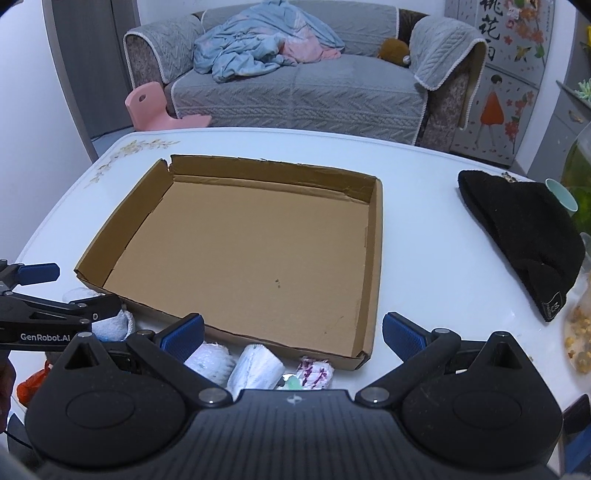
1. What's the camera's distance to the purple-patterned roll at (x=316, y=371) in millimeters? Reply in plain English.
Roughly 200 mm.
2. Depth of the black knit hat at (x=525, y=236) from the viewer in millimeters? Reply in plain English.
Maybe 265 mm.
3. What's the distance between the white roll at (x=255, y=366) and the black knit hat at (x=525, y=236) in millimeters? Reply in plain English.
approx 358 mm
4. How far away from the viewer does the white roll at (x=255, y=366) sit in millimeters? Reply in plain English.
The depth is 196 mm.
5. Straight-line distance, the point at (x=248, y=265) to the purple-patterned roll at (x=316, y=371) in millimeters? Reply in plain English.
Straight line: 148 mm.
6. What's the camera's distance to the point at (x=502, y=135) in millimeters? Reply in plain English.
The camera is 1110 mm from the point at (x=502, y=135).
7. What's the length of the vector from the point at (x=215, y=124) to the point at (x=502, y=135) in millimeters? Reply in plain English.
My estimate is 1555 mm.
